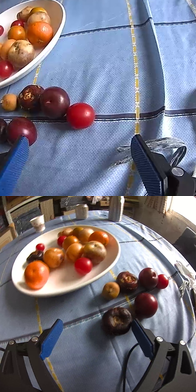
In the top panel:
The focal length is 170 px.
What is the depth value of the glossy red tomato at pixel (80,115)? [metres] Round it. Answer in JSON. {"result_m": 0.19}
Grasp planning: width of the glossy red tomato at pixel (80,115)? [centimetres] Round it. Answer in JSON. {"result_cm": 3}
